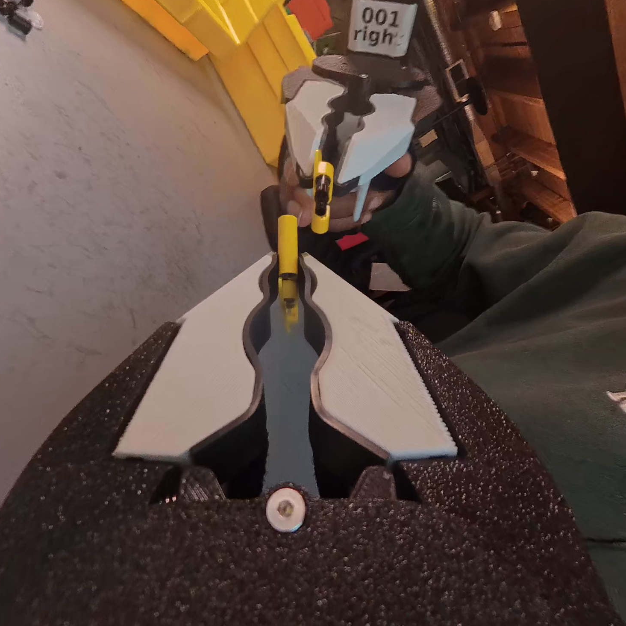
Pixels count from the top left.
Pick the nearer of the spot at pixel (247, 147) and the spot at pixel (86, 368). The spot at pixel (86, 368) is the nearer one.
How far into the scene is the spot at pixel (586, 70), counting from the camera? 123.7 in from the camera.
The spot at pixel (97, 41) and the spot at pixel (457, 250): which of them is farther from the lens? The spot at pixel (457, 250) is the more distant one.
